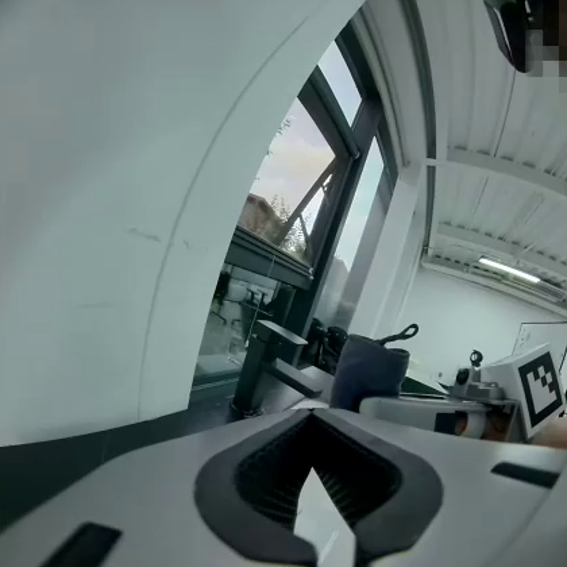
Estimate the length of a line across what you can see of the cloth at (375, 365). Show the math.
Physical span: about 5.7 cm
Edges: (340, 356), (405, 374)
Apparent span = sqrt((405 - 340)^2 + (374 - 356)^2) = 67 px
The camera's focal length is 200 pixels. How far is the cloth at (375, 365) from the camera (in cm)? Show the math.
Depth = focal length * physical span / apparent span = 200 * 5.7 / 67 = 17.0 cm
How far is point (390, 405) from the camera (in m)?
0.145
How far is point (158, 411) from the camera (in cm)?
28.6
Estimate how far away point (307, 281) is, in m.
1.104
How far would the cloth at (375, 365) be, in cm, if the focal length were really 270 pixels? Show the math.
Depth = focal length * physical span / apparent span = 270 * 5.7 / 67 = 23.0 cm
